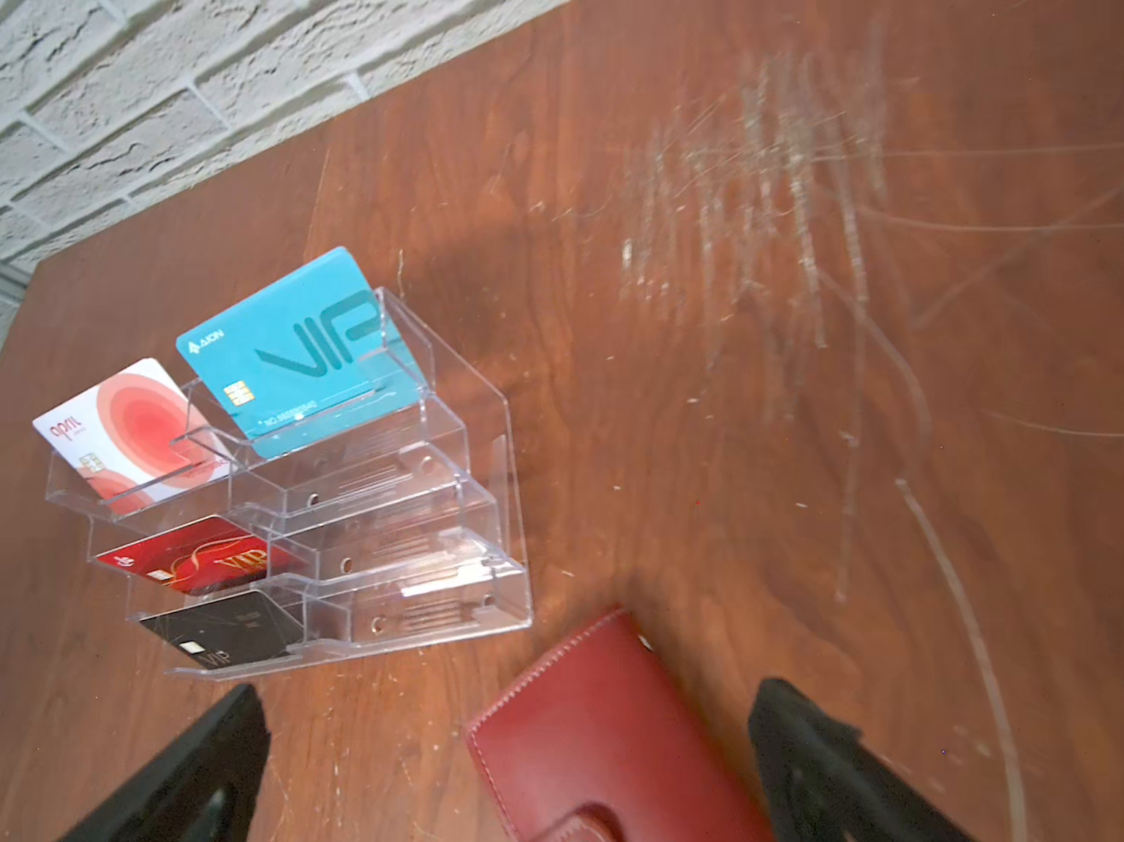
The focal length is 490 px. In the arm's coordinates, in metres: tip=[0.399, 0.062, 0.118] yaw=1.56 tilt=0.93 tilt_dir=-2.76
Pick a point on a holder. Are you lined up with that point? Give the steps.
Holder: at (617, 759)
Spot straight below the gripper: (620, 674)
Gap right in the image ≈ -0.002 m
Gap up in the image ≈ -0.023 m
Image right, in the arm's axes = (cos(yaw), sin(yaw)) = (cos(1.56), sin(1.56)) = (0.011, 1.000)
Image up, in the arm's axes = (-sin(yaw), cos(yaw)) = (-1.000, 0.011)
Move = gap right × image right + gap up × image up = -0.002 × (0.011, 1.000) + (-0.023) × (-1.000, 0.011) = (0.023, -0.002) m
New position = tip + move = (0.399, 0.062) + (0.023, -0.002) = (0.422, 0.060) m
Distance to move = √(0.023² + (-0.002)²) = 0.023 m
Lined up (within 0.02 m)? 0.023 ≥ 0.02, so no
